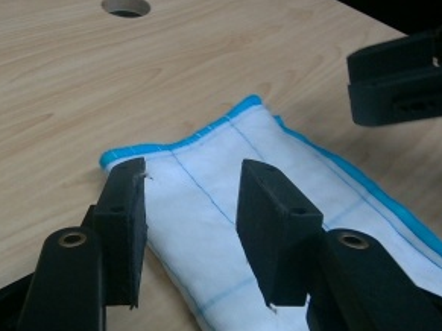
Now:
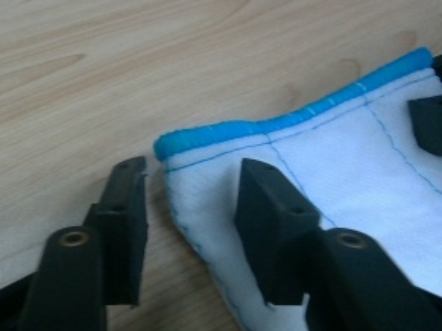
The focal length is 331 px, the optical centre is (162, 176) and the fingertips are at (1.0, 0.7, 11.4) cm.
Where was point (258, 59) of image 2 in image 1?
[167, 107]
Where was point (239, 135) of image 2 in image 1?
[151, 151]
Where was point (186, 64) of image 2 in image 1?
[119, 114]
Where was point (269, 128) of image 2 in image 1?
[172, 146]
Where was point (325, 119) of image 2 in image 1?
[208, 138]
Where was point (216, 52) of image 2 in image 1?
[139, 105]
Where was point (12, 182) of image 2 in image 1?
[14, 192]
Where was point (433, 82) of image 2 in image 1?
[265, 112]
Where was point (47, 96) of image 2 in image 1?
[31, 140]
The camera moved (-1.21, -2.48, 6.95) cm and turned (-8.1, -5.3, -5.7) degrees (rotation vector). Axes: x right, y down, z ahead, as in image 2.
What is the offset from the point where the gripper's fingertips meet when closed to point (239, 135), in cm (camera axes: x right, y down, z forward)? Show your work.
Same point in image 1: (151, 151)
Lens distortion: small
Corrected for the turn = (151, 151) rotated by (8.1, 5.3, 5.7) degrees = (187, 104)
Parallax in x = 187 - 239 = -52 px
Pixels from centre = 187 - 162 = 25 px
Depth = (focal length × move right - pixels from centre × move ahead) / parallax = (331 × (-1.21) - 25 × 6.95) / (-52) = (-400.51 - 173.75) / (-52) = -574.26 / (-52) = 11.0 cm
Right of the camera = (x - centre x) × depth / focal length = (239 - 162) × 11.0 / 331 = 2.6 cm
Down from the camera = (y - centre y) × depth / focal length = (135 - 176) × 11.0 / 331 = -1.4 cm
From the fingertips = (right, down, depth) - fingertips = (2.6, -1.4, 11.0) - (1.0, 0.7, 11.4) = (1.6, -2.1, -0.4) cm
Would the fingertips close on that exact spot? no
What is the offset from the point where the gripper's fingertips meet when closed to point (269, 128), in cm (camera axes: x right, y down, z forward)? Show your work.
Same point in image 1: (172, 146)
Lens distortion: small
Corrected for the turn = (172, 146) rotated by (8.1, 5.3, 5.7) degrees = (209, 100)
Parallax in x = 209 - 269 = -60 px
Pixels from centre = 209 - 162 = 47 px
Depth = (focal length × move right - pixels from centre × move ahead) / parallax = (331 × (-1.21) - 47 × 6.95) / (-60) = (-400.51 - 326.65) / (-60) = -727.16 / (-60) = 12.1 cm
Right of the camera = (x - centre x) × depth / focal length = (269 - 162) × 12.1 / 331 = 3.9 cm
Down from the camera = (y - centre y) × depth / focal length = (128 - 176) × 12.1 / 331 = -1.8 cm
From the fingertips = (right, down, depth) - fingertips = (3.9, -1.8, 12.1) - (1.0, 0.7, 11.4) = (2.9, -2.5, 0.7) cm
Would the fingertips close on that exact spot? no
